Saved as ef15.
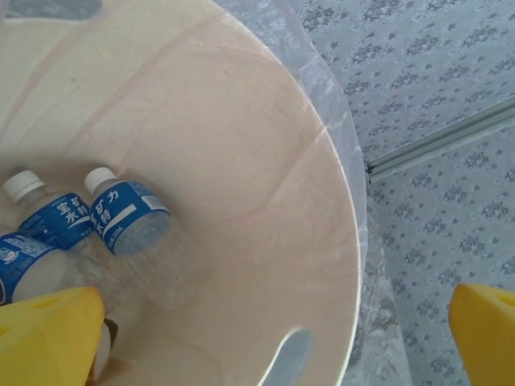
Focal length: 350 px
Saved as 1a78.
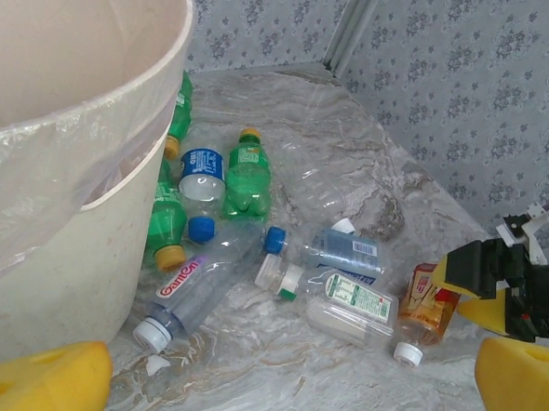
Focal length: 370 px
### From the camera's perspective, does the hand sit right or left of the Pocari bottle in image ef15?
right

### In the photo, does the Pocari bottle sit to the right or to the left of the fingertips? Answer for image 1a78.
left

